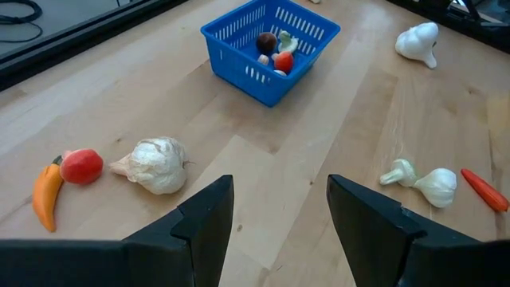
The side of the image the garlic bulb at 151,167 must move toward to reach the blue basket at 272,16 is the right.
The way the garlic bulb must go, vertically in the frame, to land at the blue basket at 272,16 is up.
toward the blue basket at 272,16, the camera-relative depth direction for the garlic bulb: farther
